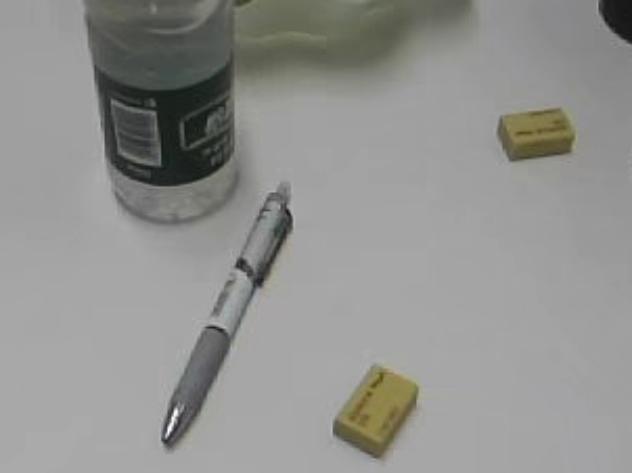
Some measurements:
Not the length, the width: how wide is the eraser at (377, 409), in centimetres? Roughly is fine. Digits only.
2
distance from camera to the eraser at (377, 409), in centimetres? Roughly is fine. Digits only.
40
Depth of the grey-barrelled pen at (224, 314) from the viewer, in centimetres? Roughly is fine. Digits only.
43
